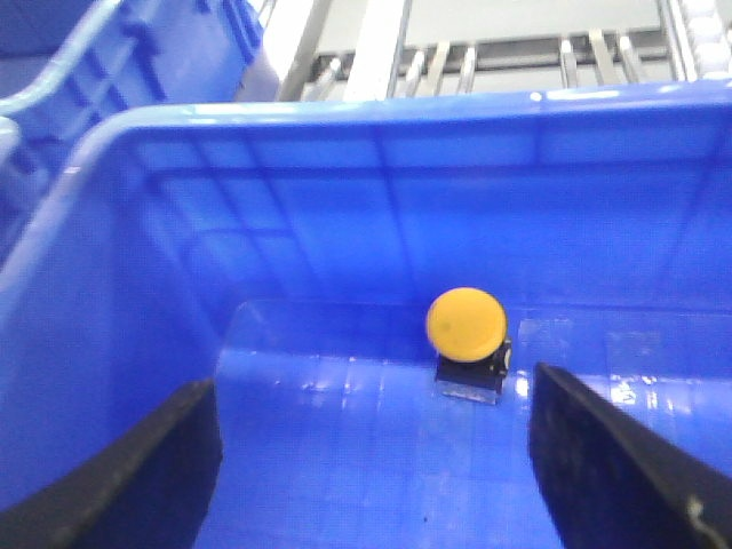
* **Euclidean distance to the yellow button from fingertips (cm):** 15
